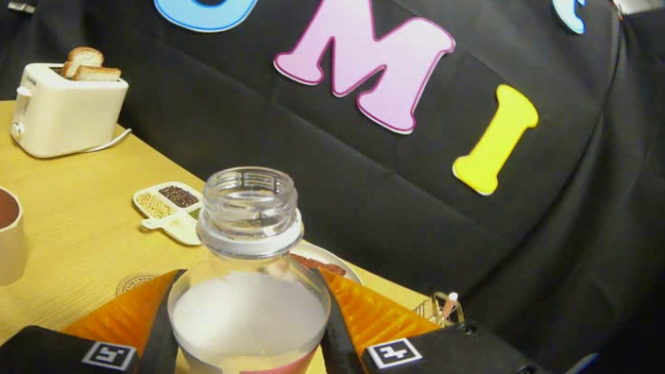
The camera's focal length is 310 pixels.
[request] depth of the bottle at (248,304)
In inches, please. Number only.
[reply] 3.8
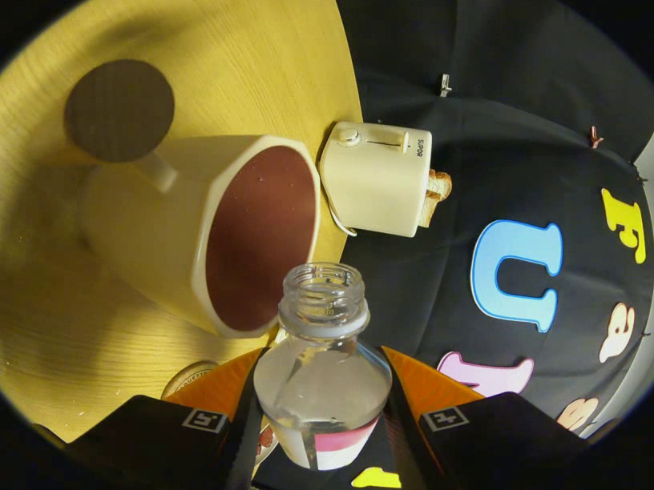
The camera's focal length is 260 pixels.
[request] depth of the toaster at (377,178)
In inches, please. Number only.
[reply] 13.6
